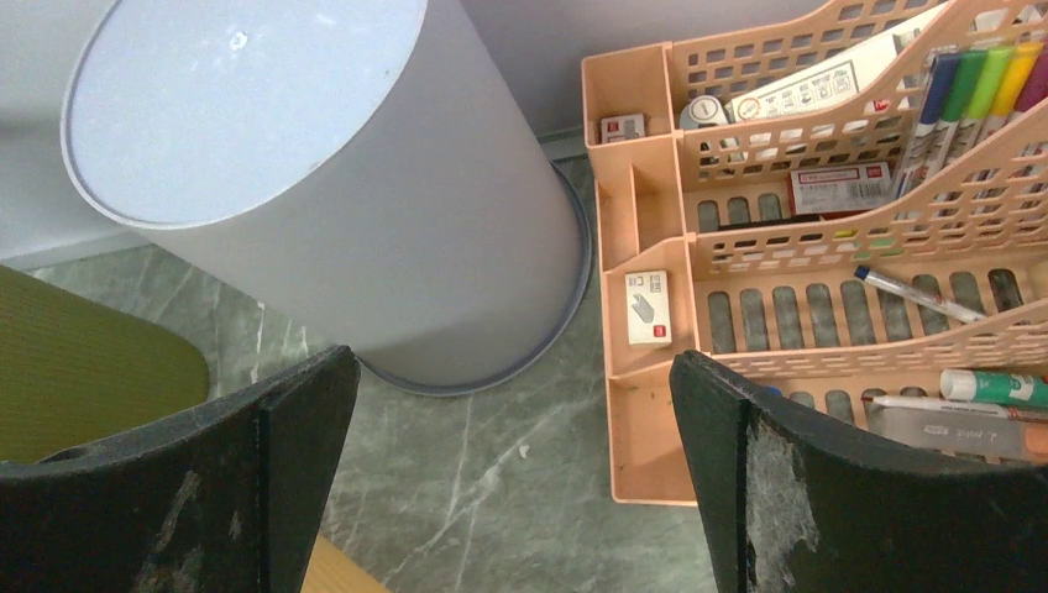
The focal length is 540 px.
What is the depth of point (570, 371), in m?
0.430
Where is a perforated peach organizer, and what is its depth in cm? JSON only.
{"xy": [776, 311], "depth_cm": 40.4}
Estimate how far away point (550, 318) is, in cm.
42.6
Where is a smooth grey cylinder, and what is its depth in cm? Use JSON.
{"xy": [295, 136], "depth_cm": 21.4}
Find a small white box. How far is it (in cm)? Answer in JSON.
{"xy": [649, 332], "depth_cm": 38.1}
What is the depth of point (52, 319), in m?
0.387
